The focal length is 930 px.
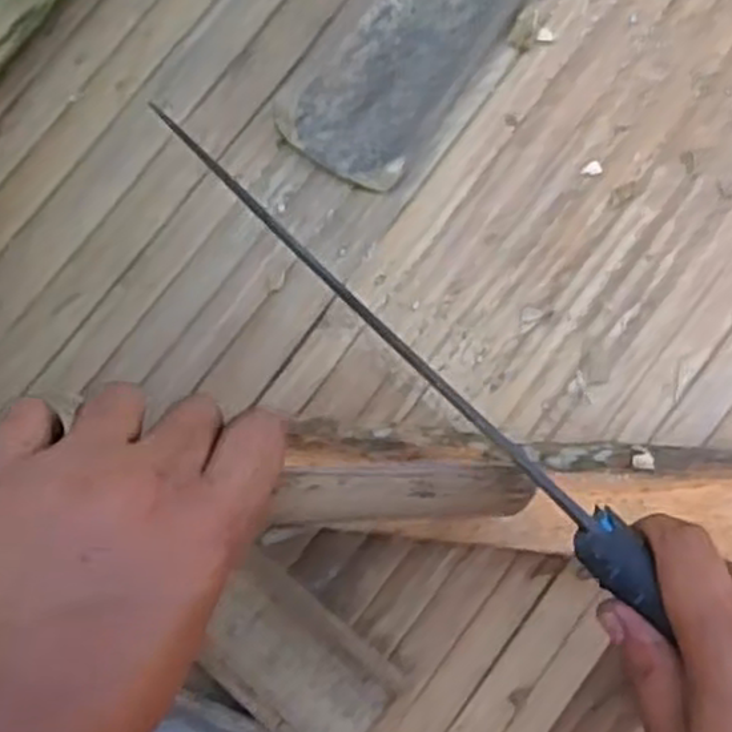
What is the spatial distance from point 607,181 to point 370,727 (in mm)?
301

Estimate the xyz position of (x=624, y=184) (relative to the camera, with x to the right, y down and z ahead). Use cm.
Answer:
(13.7, -9.6, 47.6)

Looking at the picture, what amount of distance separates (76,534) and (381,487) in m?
0.111

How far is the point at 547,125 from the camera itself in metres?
0.487

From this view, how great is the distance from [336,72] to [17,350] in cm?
22.2

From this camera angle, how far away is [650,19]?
48.3cm

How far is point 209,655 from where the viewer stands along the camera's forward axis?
1.498 ft

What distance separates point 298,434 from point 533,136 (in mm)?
199

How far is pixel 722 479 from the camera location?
406mm

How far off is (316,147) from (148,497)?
0.260 m

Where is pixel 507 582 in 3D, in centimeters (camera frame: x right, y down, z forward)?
(7.2, 10.7, 45.6)

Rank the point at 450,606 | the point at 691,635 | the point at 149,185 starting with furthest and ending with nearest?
1. the point at 149,185
2. the point at 450,606
3. the point at 691,635

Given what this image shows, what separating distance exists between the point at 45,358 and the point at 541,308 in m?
0.261

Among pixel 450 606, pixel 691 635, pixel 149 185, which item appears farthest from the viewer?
pixel 149 185

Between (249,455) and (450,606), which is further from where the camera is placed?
(450,606)

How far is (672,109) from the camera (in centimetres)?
47.6

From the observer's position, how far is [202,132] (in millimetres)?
519

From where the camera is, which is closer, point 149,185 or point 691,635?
point 691,635

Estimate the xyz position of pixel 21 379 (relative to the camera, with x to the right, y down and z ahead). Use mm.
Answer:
(-177, 7, 518)

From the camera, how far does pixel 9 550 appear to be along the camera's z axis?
0.281 meters

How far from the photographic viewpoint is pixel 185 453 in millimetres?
307

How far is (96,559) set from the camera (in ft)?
0.927
